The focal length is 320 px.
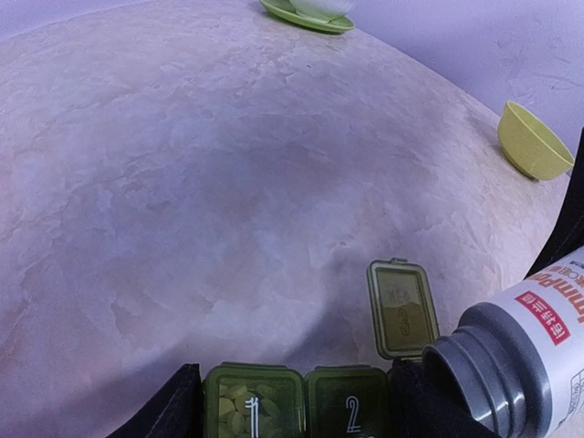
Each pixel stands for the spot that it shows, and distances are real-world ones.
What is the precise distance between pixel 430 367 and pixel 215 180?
130 mm

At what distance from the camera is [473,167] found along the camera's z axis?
10.43 inches

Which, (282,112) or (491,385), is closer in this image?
(491,385)

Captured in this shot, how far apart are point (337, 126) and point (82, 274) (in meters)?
0.193

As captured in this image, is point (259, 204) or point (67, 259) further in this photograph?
point (259, 204)

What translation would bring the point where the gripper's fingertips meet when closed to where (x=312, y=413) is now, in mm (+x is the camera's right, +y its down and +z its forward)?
(4, 5, -14)

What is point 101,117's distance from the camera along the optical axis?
6.68 inches

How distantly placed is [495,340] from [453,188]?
0.596ft

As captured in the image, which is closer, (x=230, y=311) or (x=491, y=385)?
(x=491, y=385)

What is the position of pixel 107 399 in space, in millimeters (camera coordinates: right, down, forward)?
(-63, 61, 85)

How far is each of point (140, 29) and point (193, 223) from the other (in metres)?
0.261

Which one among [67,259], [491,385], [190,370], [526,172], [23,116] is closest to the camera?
[491,385]

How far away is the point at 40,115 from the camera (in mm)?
156

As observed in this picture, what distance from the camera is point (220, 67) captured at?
24.7 cm

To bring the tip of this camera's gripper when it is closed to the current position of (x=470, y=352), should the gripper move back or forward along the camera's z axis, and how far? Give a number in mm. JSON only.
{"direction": "back", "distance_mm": 23}

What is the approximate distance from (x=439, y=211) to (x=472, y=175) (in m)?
0.086

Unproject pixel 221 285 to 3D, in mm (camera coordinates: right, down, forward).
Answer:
(-29, 26, 127)

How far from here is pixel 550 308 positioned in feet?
0.211

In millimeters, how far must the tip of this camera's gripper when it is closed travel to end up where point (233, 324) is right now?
35

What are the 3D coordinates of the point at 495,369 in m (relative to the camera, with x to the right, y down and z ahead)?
(0.051, 0.038, 0.064)

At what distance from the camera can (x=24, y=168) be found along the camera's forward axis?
0.129 m

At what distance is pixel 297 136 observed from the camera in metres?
0.208

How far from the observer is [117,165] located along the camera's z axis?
15.0 centimetres

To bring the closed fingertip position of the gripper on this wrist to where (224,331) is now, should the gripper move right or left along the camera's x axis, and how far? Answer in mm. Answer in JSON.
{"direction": "left", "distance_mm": 27}

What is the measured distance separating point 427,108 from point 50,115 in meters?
0.352

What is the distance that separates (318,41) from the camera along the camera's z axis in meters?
0.363

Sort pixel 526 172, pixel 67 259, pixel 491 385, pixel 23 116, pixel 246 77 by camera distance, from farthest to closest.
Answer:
pixel 526 172
pixel 246 77
pixel 23 116
pixel 67 259
pixel 491 385
